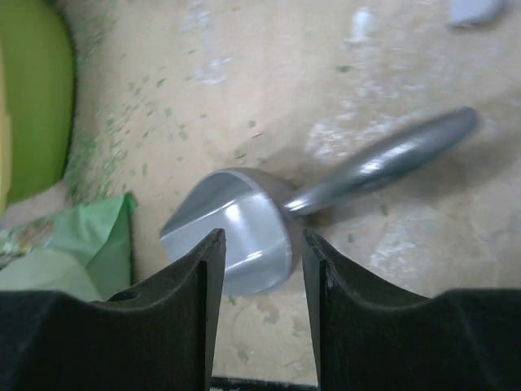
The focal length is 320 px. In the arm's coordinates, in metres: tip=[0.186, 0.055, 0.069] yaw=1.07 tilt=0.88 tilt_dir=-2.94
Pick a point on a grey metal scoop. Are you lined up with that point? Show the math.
Grey metal scoop: pixel (256, 205)
Spot straight below the gripper: (286, 222)
Gap right in the picture ≈ -0.048 m
Gap up in the picture ≈ -0.008 m (as if seen from straight overhead; perspective puts the point's pixel above the landing spot)
Picture right, in the arm's axes = (cos(yaw), sin(yaw)) = (cos(1.07), sin(1.07)) = (0.480, 0.877)
Picture up, in the arm's axes = (-sin(yaw), cos(yaw)) = (-0.877, 0.480)
Move = gap right × picture right + gap up × picture up = -0.048 × (0.480, 0.877) + (-0.008) × (-0.877, 0.480) = (-0.016, -0.046) m
Target = tip + move = (0.186, 0.055) + (-0.016, -0.046) = (0.170, 0.009) m
Length of the move = √((-0.016)² + (-0.046)²) = 0.049 m
Lined up (within 0.02 m)? 0.049 ≥ 0.02, so no
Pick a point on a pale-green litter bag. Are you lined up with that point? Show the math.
Pale-green litter bag: pixel (69, 235)
Spot straight below the gripper: (286, 222)
Gap right in the picture ≈ -0.263 m
Gap up in the picture ≈ -0.068 m
Picture right, in the arm's axes = (cos(yaw), sin(yaw)) = (cos(1.07), sin(1.07)) = (0.480, 0.877)
Picture up, in the arm's axes = (-sin(yaw), cos(yaw)) = (-0.877, 0.480)
Move = gap right × picture right + gap up × picture up = -0.263 × (0.480, 0.877) + (-0.068) × (-0.877, 0.480) = (-0.067, -0.263) m
Target = tip + move = (0.186, 0.055) + (-0.067, -0.263) = (0.119, -0.208) m
Length of the move = √((-0.067)² + (-0.263)²) = 0.271 m
Lined up (within 0.02 m)? 0.271 ≥ 0.02, so no
